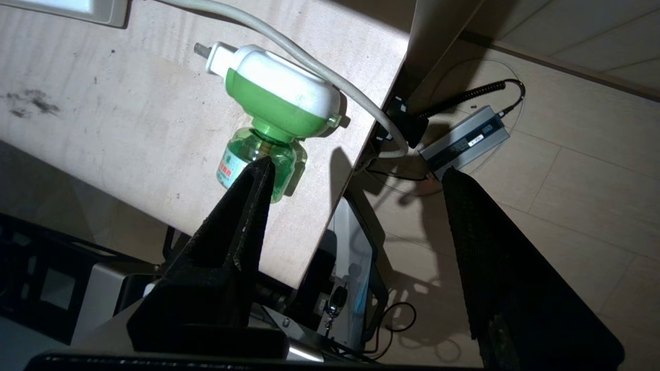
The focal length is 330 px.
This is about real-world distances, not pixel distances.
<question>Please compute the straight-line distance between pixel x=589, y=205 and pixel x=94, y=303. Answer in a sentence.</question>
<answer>Measured point to point, pixel x=589, y=205 and pixel x=94, y=303 are 115.3 cm apart.</answer>
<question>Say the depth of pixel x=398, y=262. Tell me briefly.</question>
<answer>Pixel x=398, y=262 appears at a camera distance of 103.4 cm.</answer>
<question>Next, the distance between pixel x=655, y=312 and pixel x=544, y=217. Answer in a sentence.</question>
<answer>Measured point to point, pixel x=655, y=312 and pixel x=544, y=217 are 40.2 cm apart.</answer>
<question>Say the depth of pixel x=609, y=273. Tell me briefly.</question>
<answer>Pixel x=609, y=273 appears at a camera distance of 91.9 cm.</answer>
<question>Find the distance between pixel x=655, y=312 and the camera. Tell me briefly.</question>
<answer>Pixel x=655, y=312 sits 91.2 cm from the camera.</answer>
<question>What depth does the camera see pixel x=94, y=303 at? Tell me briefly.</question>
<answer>Judging by eye, pixel x=94, y=303 is 49.6 cm from the camera.</answer>
